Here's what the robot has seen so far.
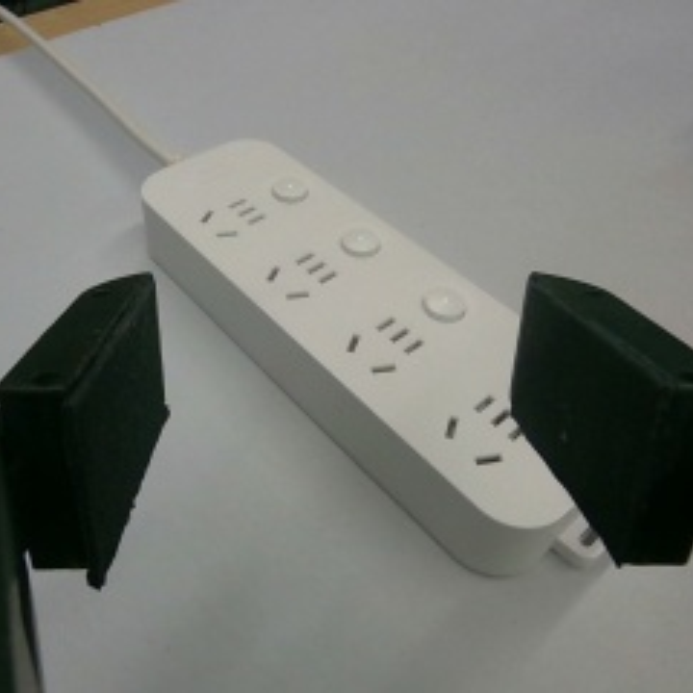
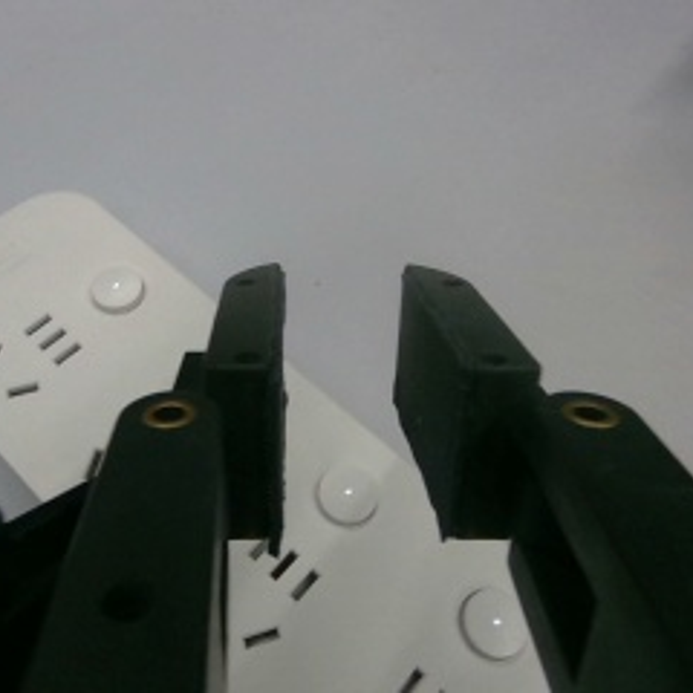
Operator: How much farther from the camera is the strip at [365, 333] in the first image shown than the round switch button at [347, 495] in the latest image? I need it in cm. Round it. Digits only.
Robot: 6
